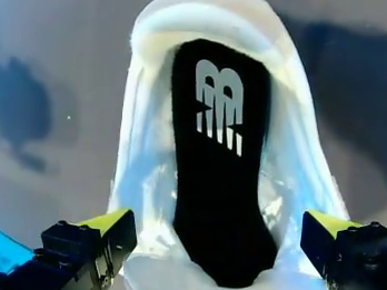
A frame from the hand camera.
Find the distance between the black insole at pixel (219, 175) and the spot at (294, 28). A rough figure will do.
~12 centimeters

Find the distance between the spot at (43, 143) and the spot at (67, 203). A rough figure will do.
~8 centimeters

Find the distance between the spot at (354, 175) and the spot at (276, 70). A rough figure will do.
~16 centimeters

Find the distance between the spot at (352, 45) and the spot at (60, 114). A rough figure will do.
~28 centimeters

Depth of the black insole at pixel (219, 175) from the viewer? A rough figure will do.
~15 centimeters

